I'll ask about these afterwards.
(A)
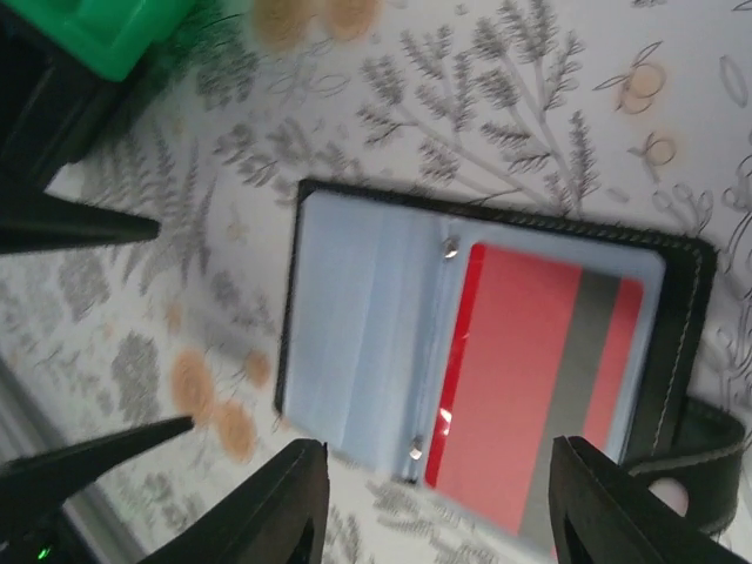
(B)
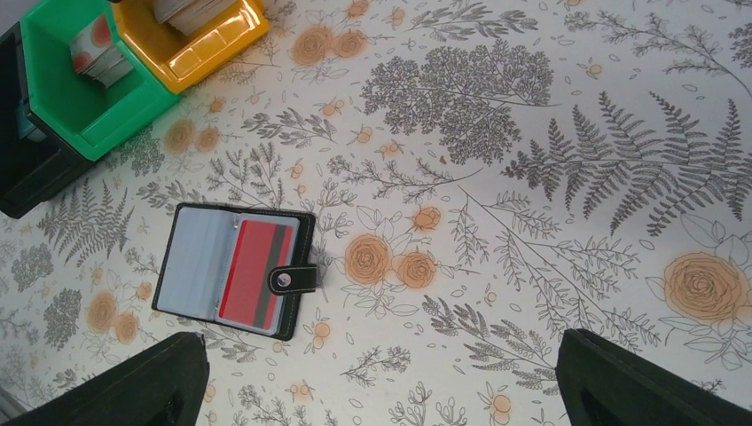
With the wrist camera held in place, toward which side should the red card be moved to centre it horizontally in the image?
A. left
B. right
B
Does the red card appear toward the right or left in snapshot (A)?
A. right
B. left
A
